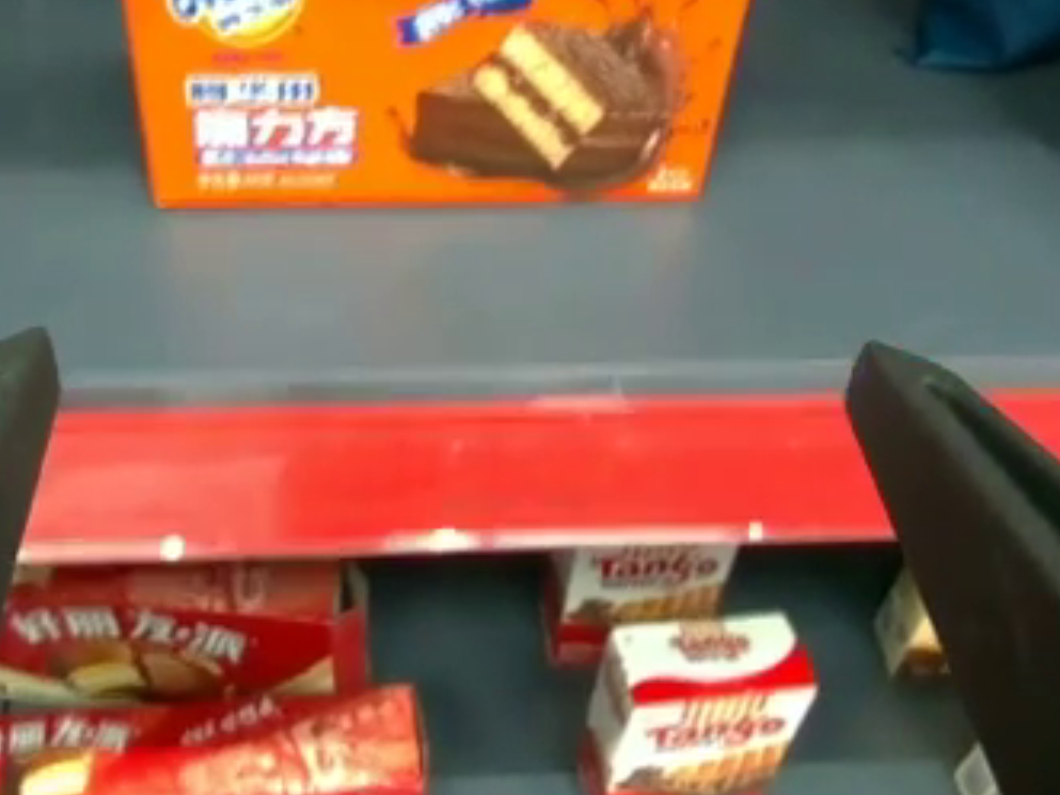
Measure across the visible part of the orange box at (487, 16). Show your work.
True size ~ 17.5 cm
Endpoints: (126, 16), (744, 16)
Size in the image = 744 - 126 = 618 px
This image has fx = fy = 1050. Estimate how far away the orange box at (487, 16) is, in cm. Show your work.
Depth = focal length * true size / size in the image = 1050 * 17.5 / 618 = 29.7 cm
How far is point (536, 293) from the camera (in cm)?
30.2
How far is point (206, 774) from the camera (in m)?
0.51
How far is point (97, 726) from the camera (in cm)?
53.4
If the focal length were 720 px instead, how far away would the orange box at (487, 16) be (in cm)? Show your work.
Depth = focal length * true size / size in the image = 720 * 17.5 / 618 = 20.4 cm
